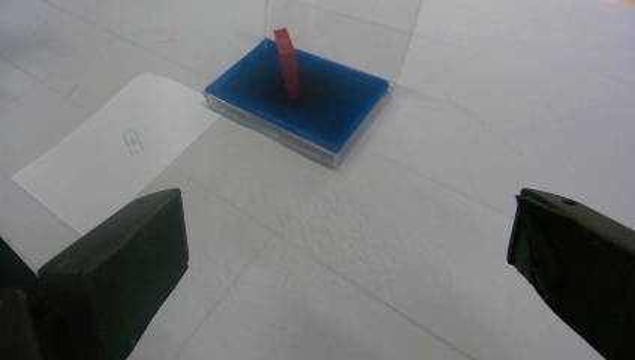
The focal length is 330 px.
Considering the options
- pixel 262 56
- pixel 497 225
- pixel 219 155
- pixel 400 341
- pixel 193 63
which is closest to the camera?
pixel 400 341

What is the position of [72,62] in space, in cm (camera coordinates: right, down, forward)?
(-25.8, -12.4, 34.1)

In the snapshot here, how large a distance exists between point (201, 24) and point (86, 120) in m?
0.163

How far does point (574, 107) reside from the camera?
261 mm

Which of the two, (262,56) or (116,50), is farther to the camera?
(116,50)

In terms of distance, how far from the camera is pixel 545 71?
0.939 ft

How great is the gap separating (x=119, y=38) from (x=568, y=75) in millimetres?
452

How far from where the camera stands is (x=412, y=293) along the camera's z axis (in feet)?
0.615

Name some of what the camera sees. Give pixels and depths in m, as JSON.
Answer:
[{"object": "small red block", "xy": [286, 63], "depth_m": 0.237}]

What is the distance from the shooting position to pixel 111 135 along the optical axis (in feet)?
0.904

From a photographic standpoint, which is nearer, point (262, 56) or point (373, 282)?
point (373, 282)

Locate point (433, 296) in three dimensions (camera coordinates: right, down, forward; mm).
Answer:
(67, 67, 186)

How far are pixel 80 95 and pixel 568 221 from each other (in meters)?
0.381

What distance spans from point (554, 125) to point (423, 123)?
0.101 m

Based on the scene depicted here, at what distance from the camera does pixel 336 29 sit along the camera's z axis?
0.341m

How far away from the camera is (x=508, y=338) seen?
0.172 m

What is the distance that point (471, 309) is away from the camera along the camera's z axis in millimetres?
181

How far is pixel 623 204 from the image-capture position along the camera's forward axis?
0.211 meters
